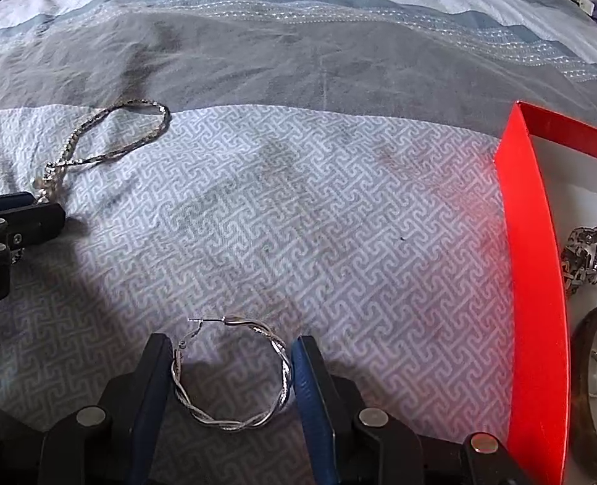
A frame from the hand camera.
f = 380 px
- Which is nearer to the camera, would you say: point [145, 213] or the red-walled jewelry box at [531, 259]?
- The red-walled jewelry box at [531, 259]
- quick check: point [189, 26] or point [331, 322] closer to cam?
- Point [331, 322]
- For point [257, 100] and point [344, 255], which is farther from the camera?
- Point [257, 100]
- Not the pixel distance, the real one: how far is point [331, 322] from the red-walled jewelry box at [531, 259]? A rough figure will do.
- 8 cm
